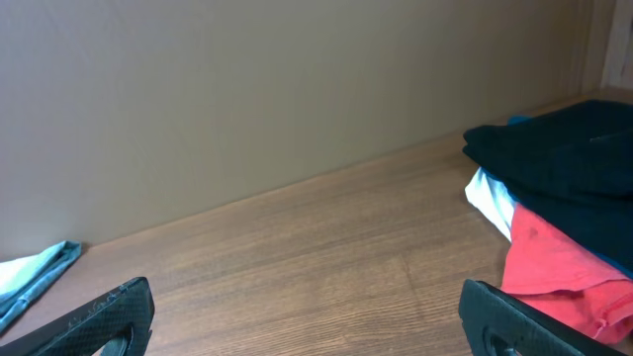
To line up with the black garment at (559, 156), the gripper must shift right.
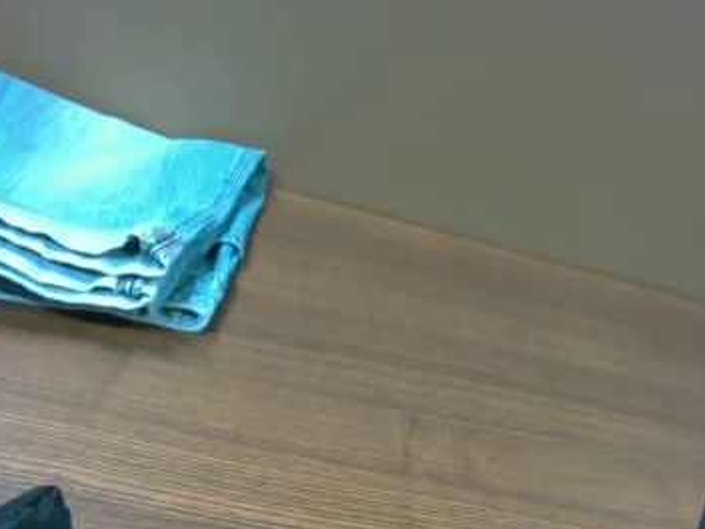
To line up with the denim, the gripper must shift left.
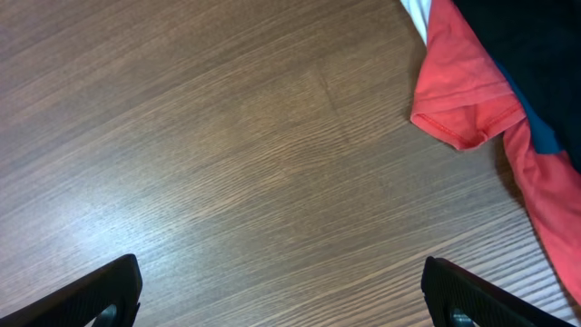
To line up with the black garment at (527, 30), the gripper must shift right.
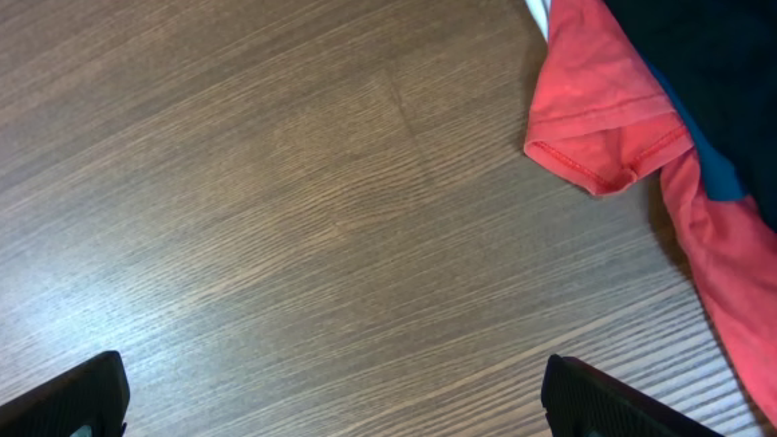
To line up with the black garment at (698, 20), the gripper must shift right.
